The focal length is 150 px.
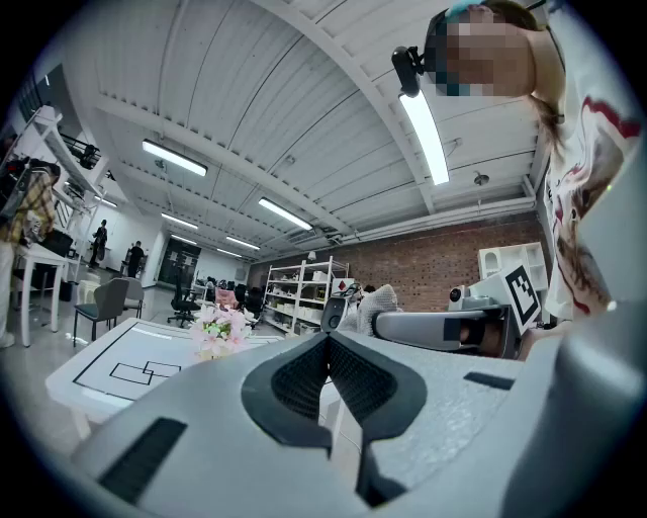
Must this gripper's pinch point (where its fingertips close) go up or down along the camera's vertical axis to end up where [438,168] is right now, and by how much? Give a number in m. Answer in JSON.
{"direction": "up", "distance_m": 1.062}

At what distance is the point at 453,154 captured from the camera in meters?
1.391

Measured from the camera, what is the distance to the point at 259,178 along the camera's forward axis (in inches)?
88.85

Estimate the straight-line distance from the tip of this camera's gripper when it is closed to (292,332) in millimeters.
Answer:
3971

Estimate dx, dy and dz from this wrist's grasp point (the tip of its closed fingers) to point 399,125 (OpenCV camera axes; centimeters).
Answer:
(79.1, -145.0, 113.7)

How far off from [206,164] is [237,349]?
3223 mm

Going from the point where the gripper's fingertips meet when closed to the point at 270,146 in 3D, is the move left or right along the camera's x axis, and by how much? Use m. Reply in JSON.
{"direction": "left", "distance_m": 0.783}

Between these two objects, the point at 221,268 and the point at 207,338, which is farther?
the point at 221,268

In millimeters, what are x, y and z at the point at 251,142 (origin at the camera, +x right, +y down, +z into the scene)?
(-1048, -1614, 1743)

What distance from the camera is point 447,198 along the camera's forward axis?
216.8cm

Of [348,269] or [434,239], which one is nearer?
[434,239]

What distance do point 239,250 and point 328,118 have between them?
5757 millimetres

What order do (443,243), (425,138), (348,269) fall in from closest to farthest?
(425,138) → (443,243) → (348,269)

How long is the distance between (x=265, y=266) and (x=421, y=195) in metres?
5.519

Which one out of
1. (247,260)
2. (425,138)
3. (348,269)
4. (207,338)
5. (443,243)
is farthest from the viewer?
(247,260)

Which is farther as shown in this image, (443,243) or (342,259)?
(342,259)

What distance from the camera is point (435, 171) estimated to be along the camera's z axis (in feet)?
4.684

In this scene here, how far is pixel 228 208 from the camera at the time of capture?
3548mm

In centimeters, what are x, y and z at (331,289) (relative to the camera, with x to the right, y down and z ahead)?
(12.6, 73.9, 327.3)

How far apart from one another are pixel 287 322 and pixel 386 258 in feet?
10.669

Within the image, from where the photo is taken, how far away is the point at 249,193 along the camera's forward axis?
2957 millimetres

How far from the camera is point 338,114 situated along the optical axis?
1329 millimetres

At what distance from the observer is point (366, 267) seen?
3.397 metres

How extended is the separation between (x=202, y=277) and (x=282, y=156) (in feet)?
18.242

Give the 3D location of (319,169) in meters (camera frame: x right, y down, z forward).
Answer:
(-0.083, -1.345, 2.187)

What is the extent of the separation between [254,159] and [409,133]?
7.298 feet

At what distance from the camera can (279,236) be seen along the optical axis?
4.826 meters
